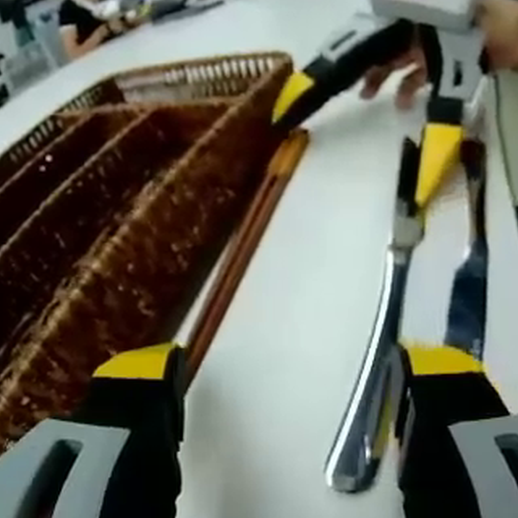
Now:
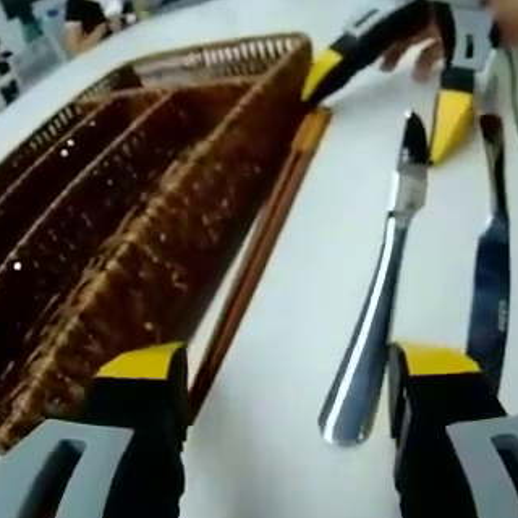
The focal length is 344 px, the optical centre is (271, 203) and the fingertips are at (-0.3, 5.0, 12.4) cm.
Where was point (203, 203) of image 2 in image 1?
[173, 229]
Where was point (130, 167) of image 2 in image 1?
[104, 187]
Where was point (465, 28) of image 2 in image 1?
[453, 54]
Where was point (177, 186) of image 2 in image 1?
[144, 213]
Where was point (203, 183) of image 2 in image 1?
[173, 210]
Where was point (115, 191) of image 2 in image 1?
[88, 211]
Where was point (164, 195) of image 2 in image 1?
[131, 221]
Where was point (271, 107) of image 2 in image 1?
[245, 131]
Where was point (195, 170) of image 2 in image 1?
[163, 197]
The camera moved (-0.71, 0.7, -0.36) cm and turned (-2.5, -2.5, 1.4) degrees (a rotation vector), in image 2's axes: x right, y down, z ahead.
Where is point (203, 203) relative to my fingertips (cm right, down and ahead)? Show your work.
Match in image 1: (173, 229)
Lens distortion: too large to triangulate
Estimated depth ≈ 16.2 cm
Right of the camera = (x - centre x) × depth / focal length = (203 - 271) × 16.2 / 344 = -3.2 cm
Down from the camera = (y - centre y) × depth / focal length = (203 - 203) × 16.2 / 344 = 0.0 cm
From the fingertips = (right, down, depth) - fingertips = (-3.2, 0.0, 16.2) - (-0.3, 5.0, 12.4) = (-2.9, -5.0, 3.8) cm
Between the fingers? no
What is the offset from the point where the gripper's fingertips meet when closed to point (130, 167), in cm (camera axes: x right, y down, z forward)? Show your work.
Match in image 1: (104, 187)
Lens distortion: too large to triangulate
Estimated depth ≈ 21.7 cm
Right of the camera ≈ -9.6 cm
Down from the camera ≈ -2.4 cm
From the fingertips = (right, down, depth) - fingertips = (-9.6, -2.4, 21.7) - (-0.3, 5.0, 12.4) = (-9.3, -7.4, 9.3) cm
Between the fingers? no
